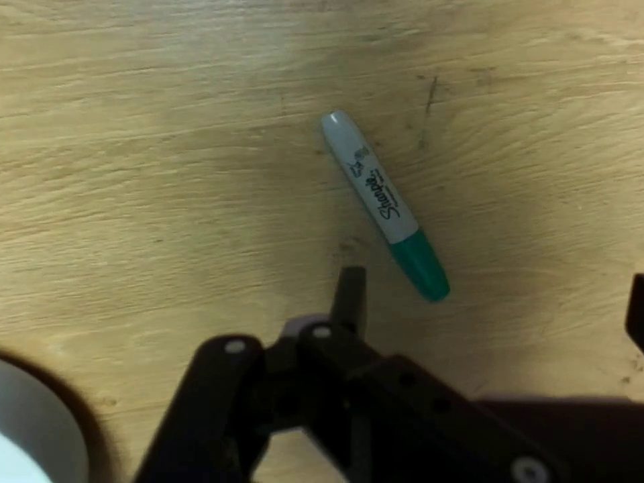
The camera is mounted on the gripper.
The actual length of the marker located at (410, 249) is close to 13.9cm.
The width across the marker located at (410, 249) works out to 2.2cm.
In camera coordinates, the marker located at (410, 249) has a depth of 31.4cm.
